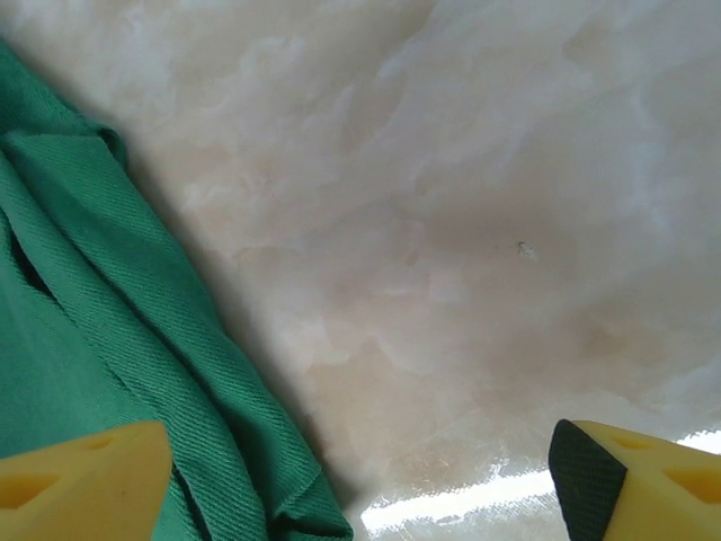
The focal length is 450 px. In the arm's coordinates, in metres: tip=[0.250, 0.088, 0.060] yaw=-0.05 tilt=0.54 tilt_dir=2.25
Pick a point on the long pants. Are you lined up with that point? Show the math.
Long pants: pixel (90, 373)
Going straight down, the gripper lands at: (422, 377)
Gap right in the image ≈ -0.128 m
Gap up in the image ≈ -0.007 m
Image right, in the arm's axes = (cos(yaw), sin(yaw)) = (cos(-0.05), sin(-0.05)) = (0.999, -0.050)
Image up, in the arm's axes = (-sin(yaw), cos(yaw)) = (0.050, 0.999)
Move = gap right × image right + gap up × image up = -0.128 × (0.999, -0.050) + (-0.007) × (0.050, 0.999) = (-0.128, -0.001) m
Goal = tip + move = (0.250, 0.088) + (-0.128, -0.001) = (0.122, 0.087) m
Length of the move = √((-0.128)² + (-0.001)²) = 0.128 m
Lined up (within 0.02 m)? 0.128 ≥ 0.02, so no
